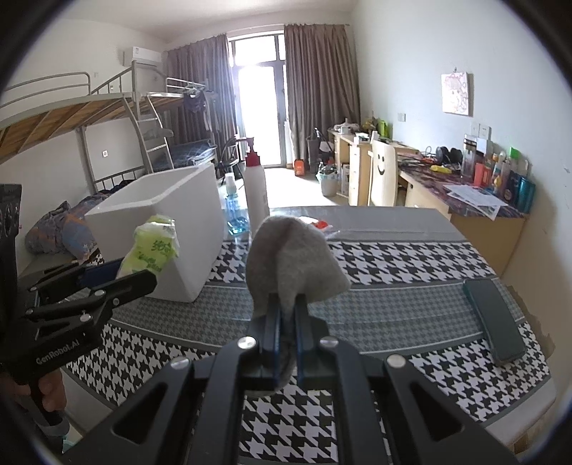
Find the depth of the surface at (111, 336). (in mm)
The surface at (111, 336) sits about 232 mm away.

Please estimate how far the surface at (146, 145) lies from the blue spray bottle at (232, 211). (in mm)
1971 mm

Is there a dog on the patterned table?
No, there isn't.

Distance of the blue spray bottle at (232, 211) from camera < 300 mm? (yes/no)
no

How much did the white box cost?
The photo can't tell us what the white box cost.

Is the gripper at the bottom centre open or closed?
Closed on a grey cloth item.

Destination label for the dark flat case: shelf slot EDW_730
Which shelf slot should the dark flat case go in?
The dark flat case should go in shelf slot EDW_730.

